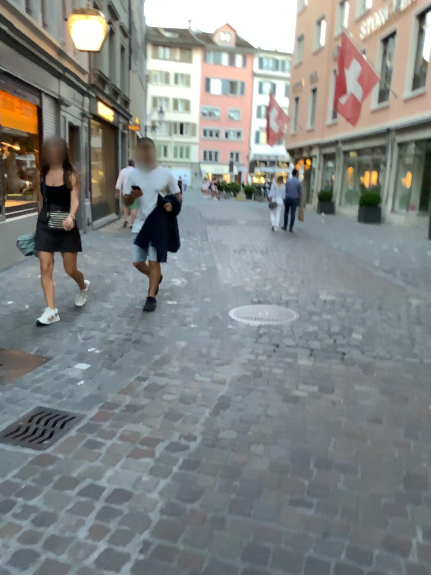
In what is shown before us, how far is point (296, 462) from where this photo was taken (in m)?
2.21

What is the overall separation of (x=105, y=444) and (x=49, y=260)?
2.40 metres

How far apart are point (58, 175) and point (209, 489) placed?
311 centimetres

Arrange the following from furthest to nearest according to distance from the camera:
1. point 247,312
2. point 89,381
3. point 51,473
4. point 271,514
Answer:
point 247,312
point 89,381
point 51,473
point 271,514

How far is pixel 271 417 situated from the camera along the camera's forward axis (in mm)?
2639

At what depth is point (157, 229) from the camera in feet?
14.9

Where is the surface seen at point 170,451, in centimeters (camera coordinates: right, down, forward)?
(-21, 82, 228)

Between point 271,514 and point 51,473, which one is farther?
point 51,473

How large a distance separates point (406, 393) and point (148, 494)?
6.04 feet

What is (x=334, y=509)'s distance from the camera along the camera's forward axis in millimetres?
1907

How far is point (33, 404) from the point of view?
275 cm

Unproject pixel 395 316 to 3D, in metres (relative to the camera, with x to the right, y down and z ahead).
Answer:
(1.82, 0.36, 4.78)

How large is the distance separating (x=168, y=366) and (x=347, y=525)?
1.79m

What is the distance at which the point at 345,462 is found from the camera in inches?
87.9

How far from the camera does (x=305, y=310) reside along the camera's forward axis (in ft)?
16.4

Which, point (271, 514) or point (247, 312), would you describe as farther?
point (247, 312)

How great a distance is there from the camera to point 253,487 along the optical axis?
202 centimetres

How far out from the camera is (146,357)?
353 centimetres

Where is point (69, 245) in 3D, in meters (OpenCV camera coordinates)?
(-1.34, -0.33, 4.36)

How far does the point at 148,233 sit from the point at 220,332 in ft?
4.03

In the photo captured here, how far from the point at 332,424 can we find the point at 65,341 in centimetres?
221

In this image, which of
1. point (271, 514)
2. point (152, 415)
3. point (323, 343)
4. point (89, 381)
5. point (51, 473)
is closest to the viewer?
point (271, 514)

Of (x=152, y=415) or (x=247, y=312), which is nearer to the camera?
(x=152, y=415)
